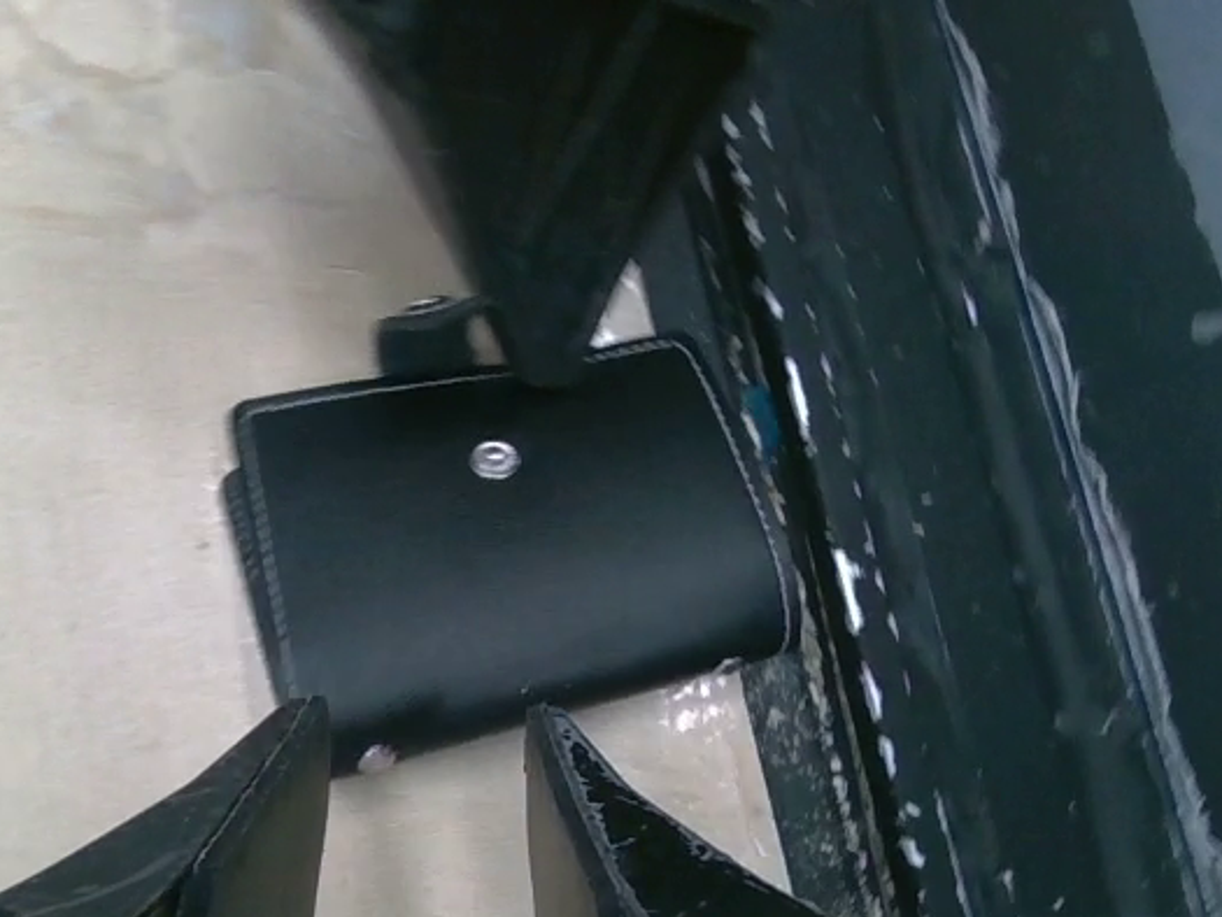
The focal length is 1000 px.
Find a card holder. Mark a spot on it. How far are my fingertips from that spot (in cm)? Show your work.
Where the fingertips would meet: at (422, 731), depth ≈ 14.8 cm
Card holder: at (513, 548), depth ≈ 20.3 cm
Forward = object depth − fingertip depth = 20.3 − 14.8 = 5.5 cm
Right of the fingertips ≈ 1.5 cm
Down from the fingertips ≈ -2.8 cm
Distance = √(forward² + right² + down²) = √(5.5² + 1.5² + (-2.8)²) = 6.4 cm
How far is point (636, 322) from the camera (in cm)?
23.4
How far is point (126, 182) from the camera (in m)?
0.23
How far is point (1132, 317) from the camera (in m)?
0.23
